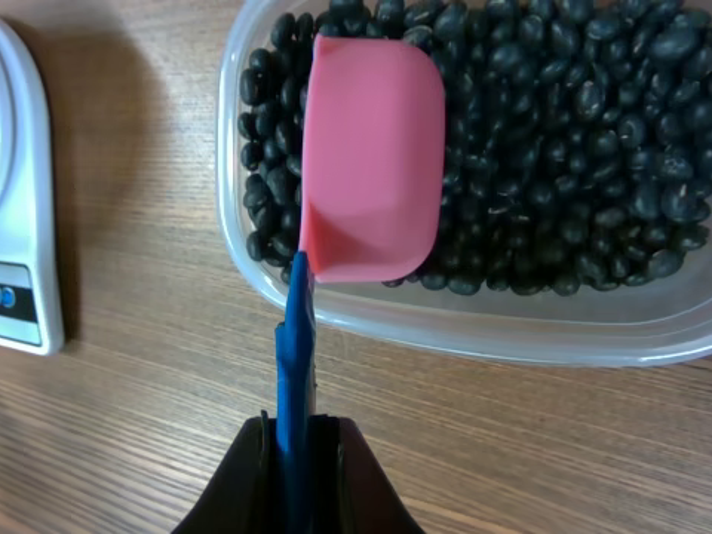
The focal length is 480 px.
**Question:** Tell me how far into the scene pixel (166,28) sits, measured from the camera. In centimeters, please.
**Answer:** 24.6 centimeters

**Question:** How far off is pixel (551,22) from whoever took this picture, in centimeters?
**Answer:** 15.4 centimeters

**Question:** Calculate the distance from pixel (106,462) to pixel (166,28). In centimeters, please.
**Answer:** 27.3 centimeters

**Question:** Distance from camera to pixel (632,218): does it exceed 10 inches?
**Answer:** no

